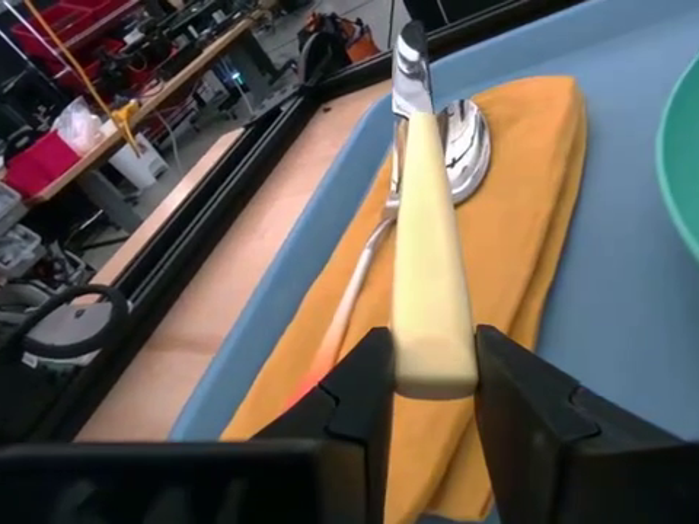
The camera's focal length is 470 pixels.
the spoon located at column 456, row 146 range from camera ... 23.1 centimeters
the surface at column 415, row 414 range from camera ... 15.7 centimeters
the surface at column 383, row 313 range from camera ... 21.2 centimeters
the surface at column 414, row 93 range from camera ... 19.2 centimeters
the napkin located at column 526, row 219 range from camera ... 19.3 centimeters
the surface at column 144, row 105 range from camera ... 205.9 centimeters
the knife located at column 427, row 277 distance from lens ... 12.7 centimeters
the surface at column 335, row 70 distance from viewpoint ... 49.9 centimeters
